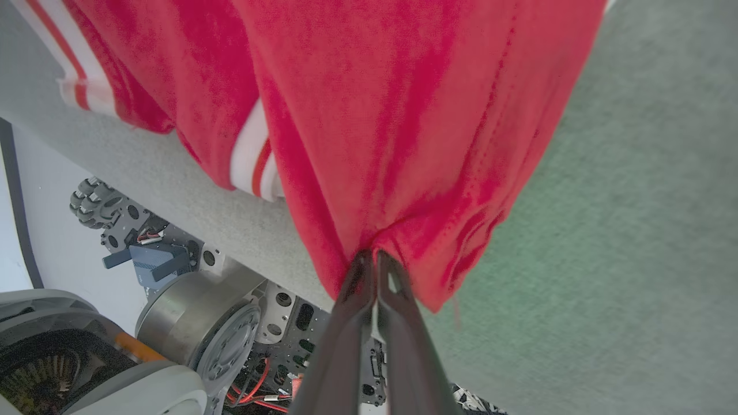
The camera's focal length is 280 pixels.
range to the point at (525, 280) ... 12.3 cm
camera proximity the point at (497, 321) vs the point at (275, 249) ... the point at (497, 321)
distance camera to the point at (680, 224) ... 9.4 cm
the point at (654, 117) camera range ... 8.5 cm
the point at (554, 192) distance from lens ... 10.3 cm
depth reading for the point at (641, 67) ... 8.1 cm
